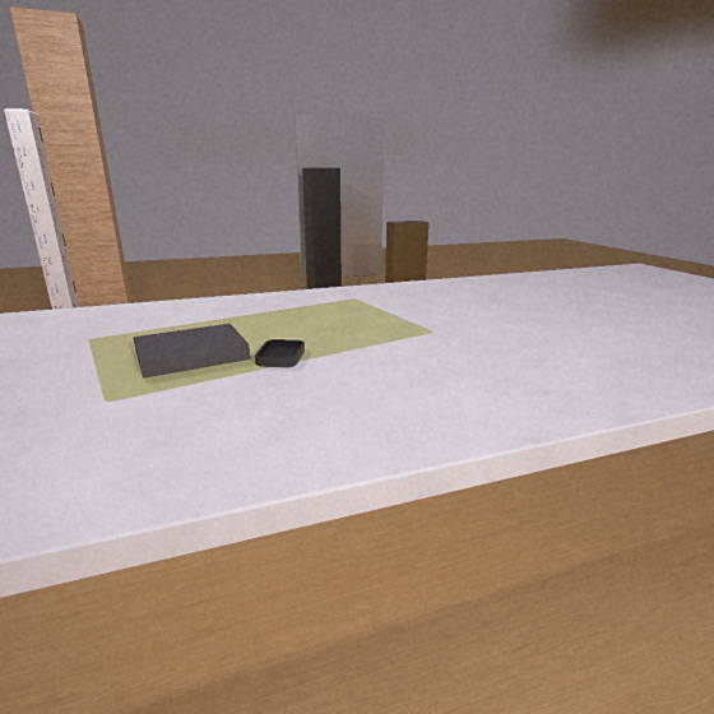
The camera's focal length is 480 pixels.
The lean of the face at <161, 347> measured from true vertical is 90°.
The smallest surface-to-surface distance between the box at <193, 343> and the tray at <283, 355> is 0.9 cm.
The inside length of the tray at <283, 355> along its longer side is 6.1 cm.
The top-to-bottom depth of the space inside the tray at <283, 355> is 0.8 cm.
